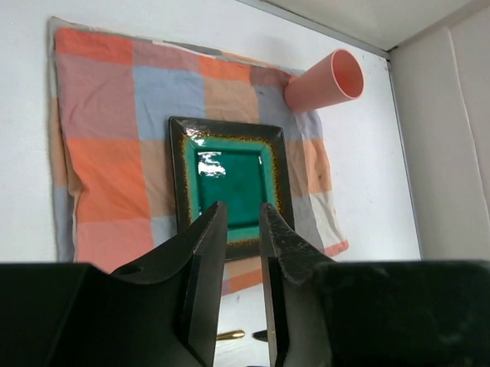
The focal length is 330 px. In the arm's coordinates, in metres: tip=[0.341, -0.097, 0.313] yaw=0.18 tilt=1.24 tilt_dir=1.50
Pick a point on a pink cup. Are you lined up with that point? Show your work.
Pink cup: at (333, 80)
Where the gripper would land, going straight down: (102, 240)
Offset right in the image ≈ 0.288 m
Offset up in the image ≈ 0.249 m
Image right, in the arm's axes = (cos(yaw), sin(yaw)) = (cos(0.18), sin(0.18)) = (0.984, 0.179)
Image up, in the arm's axes = (-sin(yaw), cos(yaw)) = (-0.179, 0.984)
Move = offset right × image right + offset up × image up = 0.288 × (0.984, 0.179) + 0.249 × (-0.179, 0.984) = (0.239, 0.297) m
New position = tip + move = (0.341, -0.097) + (0.239, 0.297) = (0.580, 0.200) m
Distance to move = √(0.239² + 0.297²) = 0.381 m
Lined up (within 0.02 m)? 0.381 ≥ 0.02, so no
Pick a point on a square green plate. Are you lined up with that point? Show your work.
Square green plate: at (230, 163)
Where the gripper would land, going straight down: (102, 240)
Offset right in the image ≈ 0.173 m
Offset up in the image ≈ 0.123 m
Image right, in the arm's axes = (cos(yaw), sin(yaw)) = (cos(0.18), sin(0.18)) = (0.984, 0.179)
Image up, in the arm's axes = (-sin(yaw), cos(yaw)) = (-0.179, 0.984)
Move = offset right × image right + offset up × image up = 0.173 × (0.984, 0.179) + 0.123 × (-0.179, 0.984) = (0.148, 0.152) m
New position = tip + move = (0.341, -0.097) + (0.148, 0.152) = (0.489, 0.055) m
Distance to move = √(0.148² + 0.152²) = 0.212 m
Lined up (within 0.02 m)? 0.212 ≥ 0.02, so no
